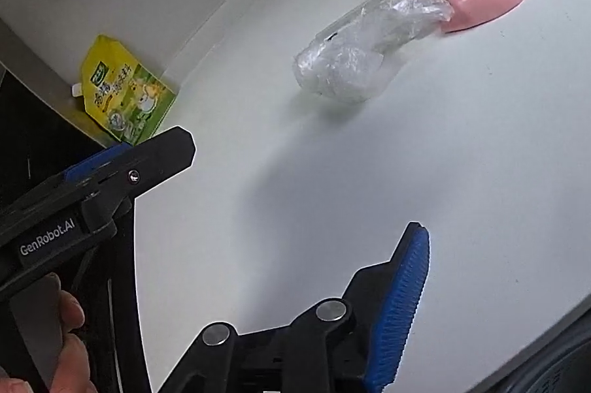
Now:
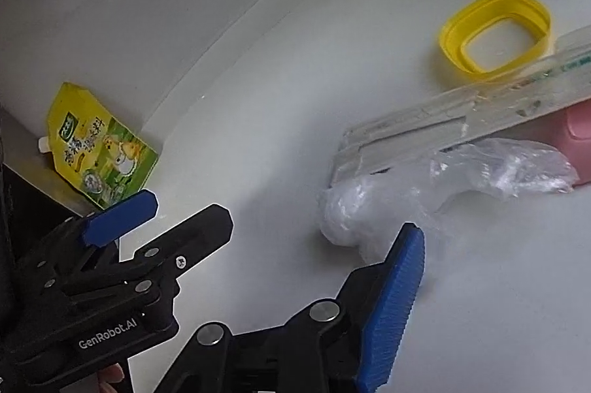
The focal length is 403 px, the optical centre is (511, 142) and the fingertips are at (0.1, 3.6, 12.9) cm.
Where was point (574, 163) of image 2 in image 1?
[456, 8]
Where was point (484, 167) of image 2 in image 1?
[388, 3]
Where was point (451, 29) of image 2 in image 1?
out of view
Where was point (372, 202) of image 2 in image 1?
[324, 54]
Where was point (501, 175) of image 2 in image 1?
[397, 3]
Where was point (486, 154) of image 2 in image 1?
[392, 2]
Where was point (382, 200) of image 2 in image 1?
[331, 51]
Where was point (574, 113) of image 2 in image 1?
out of view
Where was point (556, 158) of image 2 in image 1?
out of view
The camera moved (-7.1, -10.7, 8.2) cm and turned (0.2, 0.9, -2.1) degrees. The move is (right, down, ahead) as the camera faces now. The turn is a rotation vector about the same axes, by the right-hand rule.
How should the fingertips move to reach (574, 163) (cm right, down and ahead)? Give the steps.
Match in image 1: (456, 8)
Lens distortion: small
Without the rotation = (456, 8) rotated by (-0.2, -0.9, 2.1) degrees = (455, 7)
Parallax in y = 7 - 163 = -156 px
Pixels from centre = 7 - 142 = -135 px
Depth = (focal length * move down - pixels from centre * move ahead) / parallax = (403 * (-10.7) - (-135) * 8.2) / (-156) = (-4312.1 - (-1107)) / (-156) = -3205.1 / (-156) = 20.5 cm
Right of the camera = (x - centre x) * depth / focal length = (574 - 511) * 20.5 / 403 = 3.2 cm
Down from the camera = (y - centre y) * depth / focal length = (163 - 142) * 20.5 / 403 = 1.1 cm
Offset = (right, down, depth) - fingertips = (3.2, 1.1, 20.5) - (0.1, 3.6, 12.9) = (3.1, -2.5, 7.6) cm
Between the fingers? no
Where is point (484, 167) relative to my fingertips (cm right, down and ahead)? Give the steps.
Match in image 1: (388, 3)
Lens distortion: too large to triangulate
Depth by eye: about 17.0 cm
Right of the camera = (x - centre x) * depth / focal length = (484 - 511) * 17.0 / 403 = -1.1 cm
Down from the camera = (y - centre y) * depth / focal length = (167 - 142) * 17.0 / 403 = 1.1 cm
Offset = (right, down, depth) - fingertips = (-1.1, 1.1, 17.0) - (0.1, 3.6, 12.9) = (-1.2, -2.5, 4.1) cm
Between the fingers? no
